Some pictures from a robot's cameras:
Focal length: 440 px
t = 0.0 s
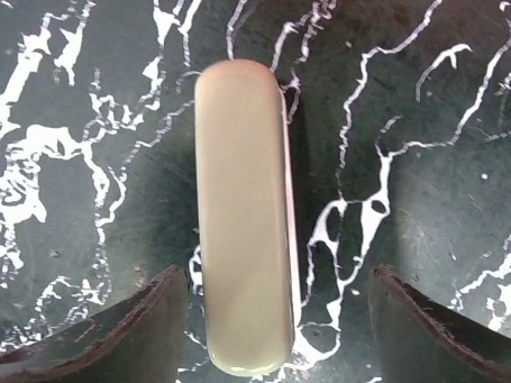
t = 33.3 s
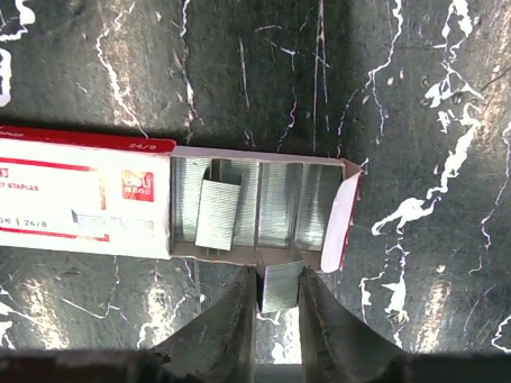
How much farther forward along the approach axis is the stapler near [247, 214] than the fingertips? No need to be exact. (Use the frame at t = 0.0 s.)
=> It's 0.01 meters.
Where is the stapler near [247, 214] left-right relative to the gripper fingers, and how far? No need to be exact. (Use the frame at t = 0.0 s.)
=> For the stapler near [247, 214]: 0.01 meters left.
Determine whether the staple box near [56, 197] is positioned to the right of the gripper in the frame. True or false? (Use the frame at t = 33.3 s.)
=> false
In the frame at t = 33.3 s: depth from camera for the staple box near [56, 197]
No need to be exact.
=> Its depth is about 0.14 meters.
